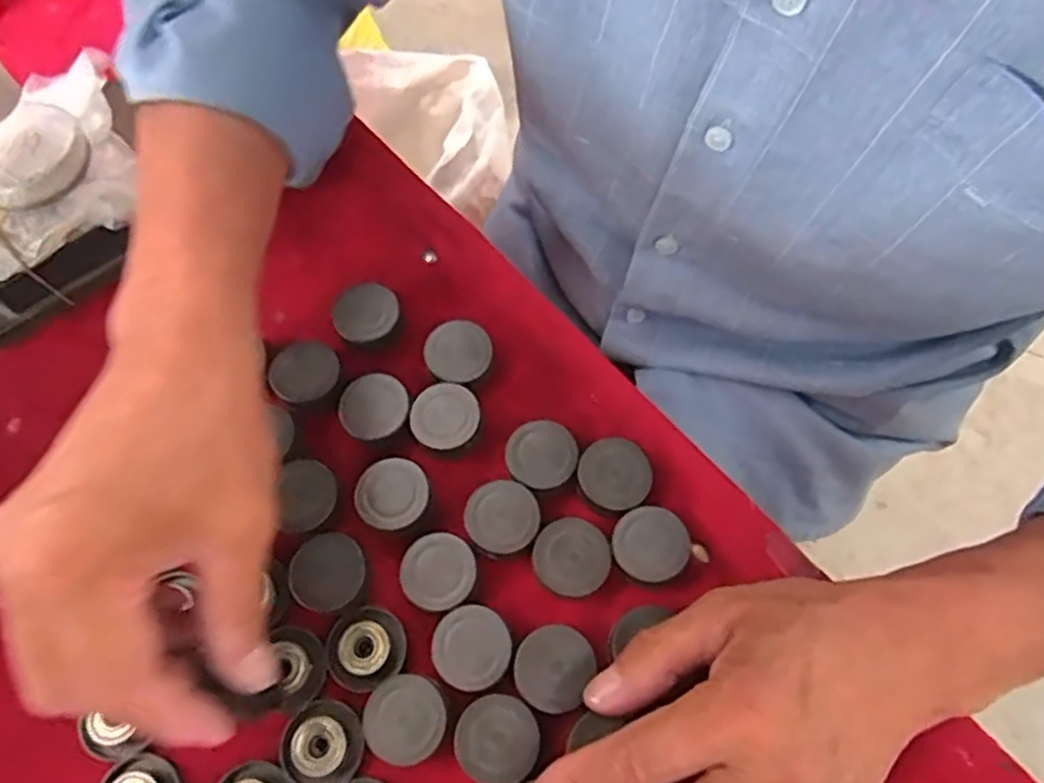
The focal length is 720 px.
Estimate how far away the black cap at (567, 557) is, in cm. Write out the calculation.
Opposite edges: (571, 516), (571, 598)
True size ≈ 3.6 cm
Size in pixels = 598 - 516 = 82 px
Distance = focal length · true size / size in pixels = 720 · 3.6 / 82 = 31.6 cm
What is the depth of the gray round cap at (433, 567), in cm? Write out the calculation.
Opposite edges: (438, 532), (438, 612)
True size ≈ 3.5 cm
Size in pixels = 612 - 532 = 80 px
Distance = focal length · true size / size in pixels = 720 · 3.5 / 80 = 31.5 cm
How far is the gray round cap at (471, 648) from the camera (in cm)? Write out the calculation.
Opposite edges: (471, 604), (471, 692)
True size ≈ 3.7 cm
Size in pixels = 692 - 604 = 88 px
Distance = focal length · true size / size in pixels = 720 · 3.7 / 88 = 30.3 cm
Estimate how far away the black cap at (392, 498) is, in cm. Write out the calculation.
Opposite edges: (354, 494), (430, 494)
True size ≈ 3.4 cm
Size in pixels = 430 - 354 = 76 px
Distance = focal length · true size / size in pixels = 720 · 3.4 / 76 = 32.2 cm
